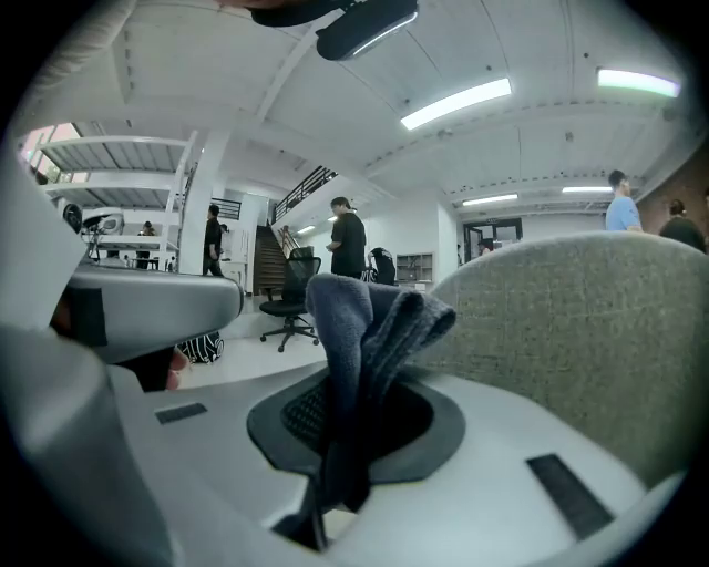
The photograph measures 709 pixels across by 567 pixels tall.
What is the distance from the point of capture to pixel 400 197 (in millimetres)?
3632

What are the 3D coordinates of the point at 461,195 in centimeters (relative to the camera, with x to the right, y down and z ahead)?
(241.7, -201.5, 331.4)

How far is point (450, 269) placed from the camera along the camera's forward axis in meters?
3.43

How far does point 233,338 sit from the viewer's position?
1.56m

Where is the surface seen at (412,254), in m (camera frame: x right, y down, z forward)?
(1.138, -0.569, 3.384)

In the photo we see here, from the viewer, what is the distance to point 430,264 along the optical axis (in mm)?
3101

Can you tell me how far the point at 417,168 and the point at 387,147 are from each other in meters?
0.82

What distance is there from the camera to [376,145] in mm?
2176

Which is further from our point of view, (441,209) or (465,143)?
(441,209)

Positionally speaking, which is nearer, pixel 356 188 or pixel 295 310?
pixel 295 310

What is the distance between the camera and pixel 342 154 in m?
2.41

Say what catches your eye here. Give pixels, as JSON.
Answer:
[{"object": "cloth", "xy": [370, 327]}]

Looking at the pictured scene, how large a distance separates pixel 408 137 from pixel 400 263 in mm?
2364

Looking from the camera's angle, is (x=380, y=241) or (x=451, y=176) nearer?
(x=451, y=176)

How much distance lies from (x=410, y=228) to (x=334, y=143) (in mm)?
2249

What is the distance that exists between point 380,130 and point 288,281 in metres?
2.40

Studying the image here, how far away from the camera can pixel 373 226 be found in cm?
418.0

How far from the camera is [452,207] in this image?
3.73m
